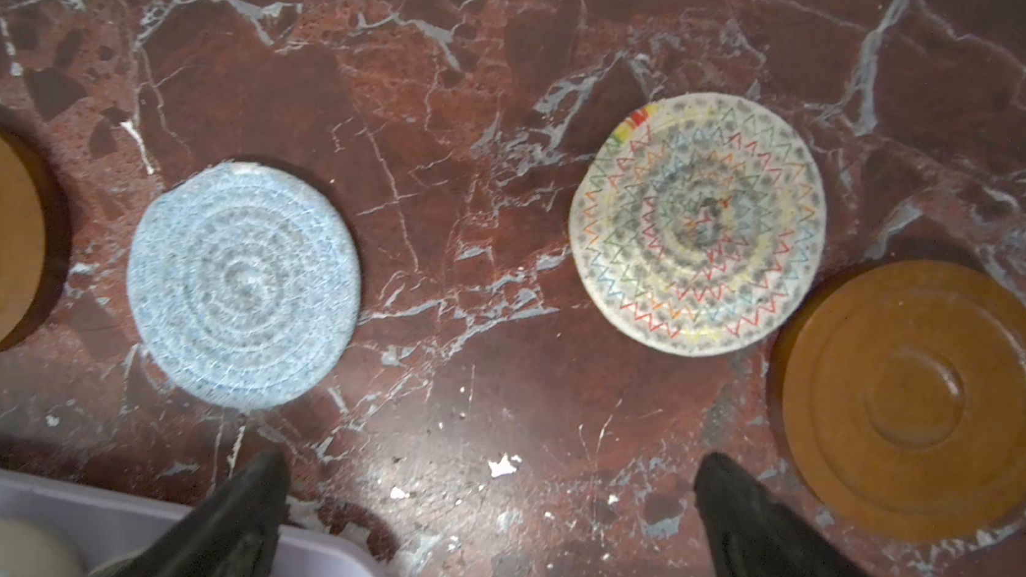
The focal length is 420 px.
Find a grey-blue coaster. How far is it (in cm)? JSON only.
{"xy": [244, 274], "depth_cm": 18.9}
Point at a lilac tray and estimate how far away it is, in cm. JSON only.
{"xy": [109, 523], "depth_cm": 19.7}
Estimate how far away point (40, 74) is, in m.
0.199
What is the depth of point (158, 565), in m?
0.063
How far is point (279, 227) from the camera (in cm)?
18.8
